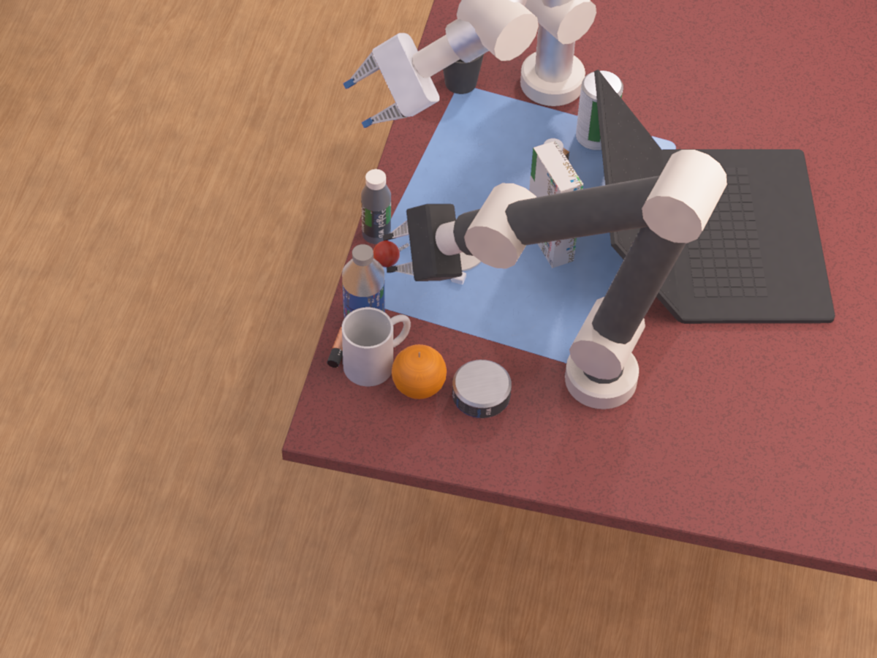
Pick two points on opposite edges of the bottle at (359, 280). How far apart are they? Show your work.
True size: about 6.0 cm
Edges: (342, 281), (383, 280)
Size in pixels = sqrt((383 - 342)^2 + (281 - 280)^2) = 41 px
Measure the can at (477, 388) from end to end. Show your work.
True size: about 8.3 cm
Edges: (452, 388), (510, 388)
Size in pixels = 510 - 452 = 58 px
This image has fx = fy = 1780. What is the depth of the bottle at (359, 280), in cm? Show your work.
Depth = focal length * true size / size in pixels = 1780 * 6.0 / 41 = 260.5 cm
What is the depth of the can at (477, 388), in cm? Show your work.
Depth = focal length * true size / size in pixels = 1780 * 8.3 / 58 = 254.7 cm
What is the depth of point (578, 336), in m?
2.510
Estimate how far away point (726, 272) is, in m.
2.733
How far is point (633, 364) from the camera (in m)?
2.597
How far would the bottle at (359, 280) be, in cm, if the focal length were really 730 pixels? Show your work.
Depth = focal length * true size / size in pixels = 730 * 6.0 / 41 = 106.8 cm
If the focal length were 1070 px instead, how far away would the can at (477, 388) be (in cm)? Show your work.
Depth = focal length * true size / size in pixels = 1070 * 8.3 / 58 = 153.1 cm
